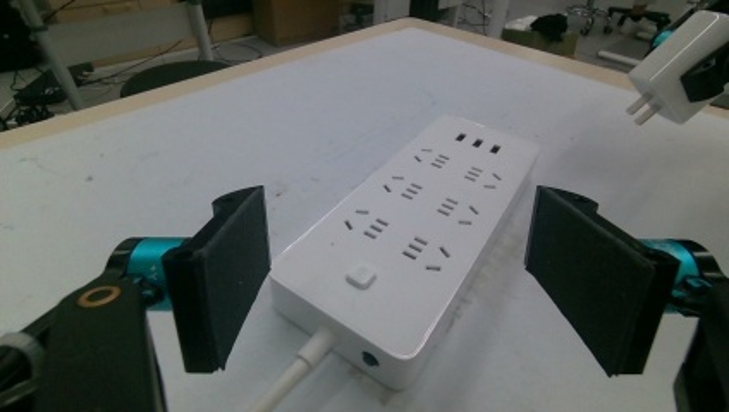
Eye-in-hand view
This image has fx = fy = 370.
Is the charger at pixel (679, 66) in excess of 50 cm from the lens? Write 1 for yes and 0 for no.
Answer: 0
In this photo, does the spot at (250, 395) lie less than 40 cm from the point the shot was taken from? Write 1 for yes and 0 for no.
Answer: 1
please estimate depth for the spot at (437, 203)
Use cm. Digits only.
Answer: 23.2
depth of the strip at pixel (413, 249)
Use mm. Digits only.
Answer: 202
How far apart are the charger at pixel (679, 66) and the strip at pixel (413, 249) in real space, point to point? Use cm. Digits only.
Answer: 19.5
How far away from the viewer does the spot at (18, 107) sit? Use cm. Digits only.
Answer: 160.9
